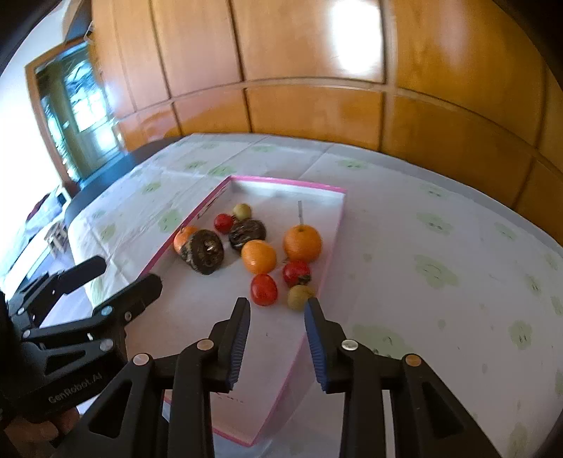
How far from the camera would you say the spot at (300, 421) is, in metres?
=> Somewhere near 0.130 metres.
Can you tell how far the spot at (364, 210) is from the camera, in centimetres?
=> Maybe 29.2 centimetres.
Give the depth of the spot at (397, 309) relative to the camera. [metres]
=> The camera is 0.189 metres from the spot at (397, 309).
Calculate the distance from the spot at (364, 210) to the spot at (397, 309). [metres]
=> Straight line: 0.155 metres.
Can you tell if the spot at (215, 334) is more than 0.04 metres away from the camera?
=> yes
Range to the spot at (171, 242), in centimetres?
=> 24.7 centimetres.
